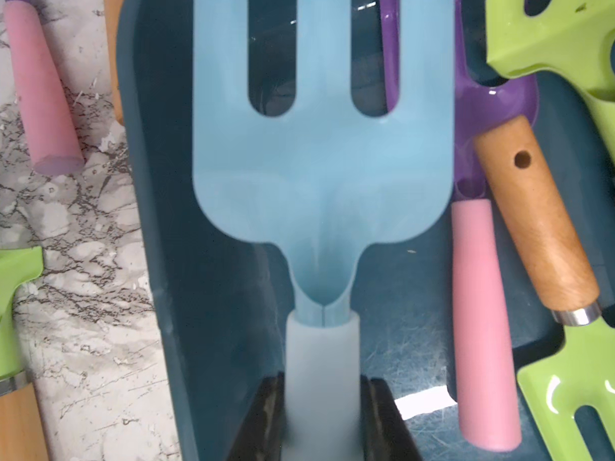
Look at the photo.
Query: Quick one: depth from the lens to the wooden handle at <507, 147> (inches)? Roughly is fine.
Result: Approx. 6 inches.
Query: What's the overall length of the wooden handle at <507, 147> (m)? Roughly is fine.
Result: Approx. 0.08 meters.
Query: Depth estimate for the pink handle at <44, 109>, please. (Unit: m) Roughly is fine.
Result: Approx. 0.20 meters.
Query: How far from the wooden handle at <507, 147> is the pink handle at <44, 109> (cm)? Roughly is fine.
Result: Approx. 25 centimeters.
